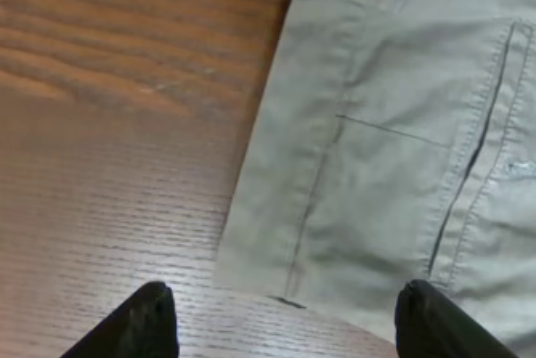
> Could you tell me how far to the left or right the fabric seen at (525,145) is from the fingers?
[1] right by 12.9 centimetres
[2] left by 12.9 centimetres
1
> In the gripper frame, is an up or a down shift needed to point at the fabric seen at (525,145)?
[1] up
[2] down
2
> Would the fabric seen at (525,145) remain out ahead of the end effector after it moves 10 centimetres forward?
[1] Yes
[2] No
1
